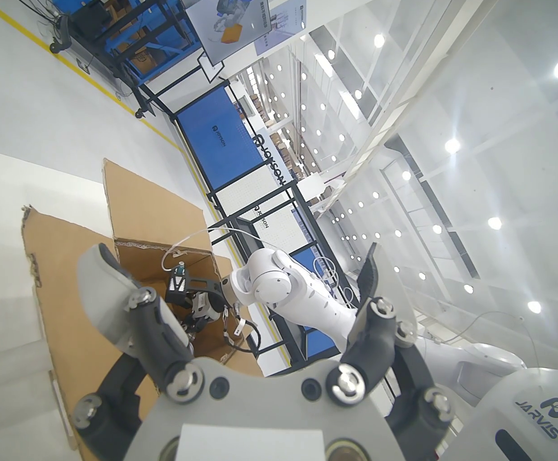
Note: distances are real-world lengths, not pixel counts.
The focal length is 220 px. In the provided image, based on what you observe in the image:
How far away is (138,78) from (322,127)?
14.663ft

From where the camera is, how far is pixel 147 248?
34.0 cm

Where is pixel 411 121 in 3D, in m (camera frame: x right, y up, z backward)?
(2.752, 2.258, -4.557)

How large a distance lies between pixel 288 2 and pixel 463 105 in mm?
3268

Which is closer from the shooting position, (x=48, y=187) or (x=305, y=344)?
(x=48, y=187)

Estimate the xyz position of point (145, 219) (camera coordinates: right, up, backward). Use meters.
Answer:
(-0.218, 0.018, -0.337)

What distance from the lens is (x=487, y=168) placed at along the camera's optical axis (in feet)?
11.948

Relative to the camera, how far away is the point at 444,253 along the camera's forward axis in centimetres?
497.0

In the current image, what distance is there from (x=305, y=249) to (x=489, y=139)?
11.590 ft

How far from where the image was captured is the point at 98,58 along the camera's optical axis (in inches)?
71.11

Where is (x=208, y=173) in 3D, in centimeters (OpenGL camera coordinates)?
(-111.0, 90.1, -335.2)

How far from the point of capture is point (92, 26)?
156.3 cm

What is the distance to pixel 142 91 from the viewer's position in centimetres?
254.2

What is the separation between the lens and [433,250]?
5.212 m

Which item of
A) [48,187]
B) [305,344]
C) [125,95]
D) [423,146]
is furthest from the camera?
[423,146]

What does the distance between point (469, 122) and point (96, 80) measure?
5.292 metres

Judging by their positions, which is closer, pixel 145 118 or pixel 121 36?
pixel 121 36

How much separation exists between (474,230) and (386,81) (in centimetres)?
332.5

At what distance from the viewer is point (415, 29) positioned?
333.5 cm

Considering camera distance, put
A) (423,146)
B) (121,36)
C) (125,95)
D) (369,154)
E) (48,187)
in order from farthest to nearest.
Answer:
(369,154), (423,146), (125,95), (121,36), (48,187)

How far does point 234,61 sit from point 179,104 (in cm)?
107.7

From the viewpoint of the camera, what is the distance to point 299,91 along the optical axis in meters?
5.265

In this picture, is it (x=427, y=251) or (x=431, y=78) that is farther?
(x=427, y=251)
